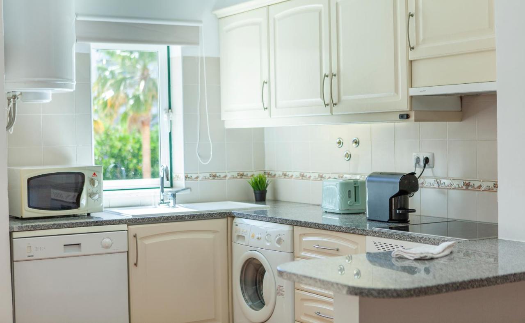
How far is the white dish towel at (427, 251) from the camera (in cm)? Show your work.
Endpoints: (392, 256), (454, 247)
Physical span ~ 20.4 cm
Span in the image = sqrt((454 - 392)**2 + (256 - 247)**2) = 63 px
Focal length ~ 630 px
Distance from the camera = focal length * physical span / span in the image = 630 * 20.4 / 63 = 204.0 cm
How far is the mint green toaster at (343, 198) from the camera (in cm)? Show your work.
Endpoints: (321, 196), (366, 196)
Physical span ~ 24.3 cm
Span in the image = 366 - 321 = 45 px
Distance from the camera = focal length * physical span / span in the image = 630 * 24.3 / 45 = 340.2 cm
